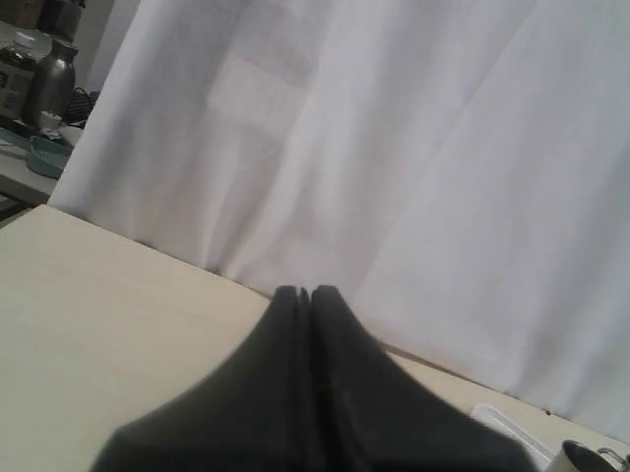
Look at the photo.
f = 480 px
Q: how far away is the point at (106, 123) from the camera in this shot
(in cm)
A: 65.8 cm
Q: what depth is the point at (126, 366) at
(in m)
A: 0.461 m
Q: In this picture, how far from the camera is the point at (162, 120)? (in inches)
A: 26.0 in
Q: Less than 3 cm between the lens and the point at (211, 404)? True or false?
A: false
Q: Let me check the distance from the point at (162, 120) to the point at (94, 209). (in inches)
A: 6.4 in
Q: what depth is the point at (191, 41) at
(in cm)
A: 63.7 cm
